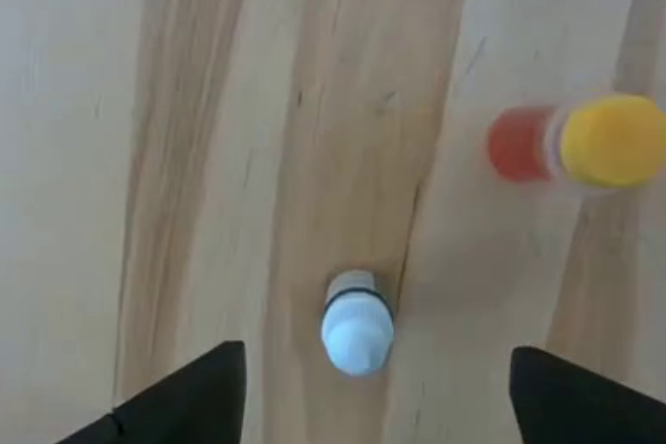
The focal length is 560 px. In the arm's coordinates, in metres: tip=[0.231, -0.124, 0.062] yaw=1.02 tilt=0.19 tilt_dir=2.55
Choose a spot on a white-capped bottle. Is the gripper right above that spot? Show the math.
White-capped bottle: at (358, 320)
Spot straight below the gripper: (373, 343)
Offset right in the image ~ -0.003 m
Offset up in the image ~ 0.004 m
Image right, in the arm's axes = (cos(yaw), sin(yaw)) = (cos(1.02), sin(1.02)) = (0.523, 0.852)
Image up, in the arm's axes = (-sin(yaw), cos(yaw)) = (-0.852, 0.523)
Move = offset right * image right + offset up * image up = -0.003 * (0.523, 0.852) + 0.004 * (-0.852, 0.523) = (-0.005, 0.000) m
New position = tip + move = (0.231, -0.124) + (-0.005, 0.000) = (0.226, -0.124) m
Length of the move = sqrt((-0.005)**2 + 0.000**2) = 0.005 m
Lined up (within 0.02 m)? 0.005 < 0.02, so yes
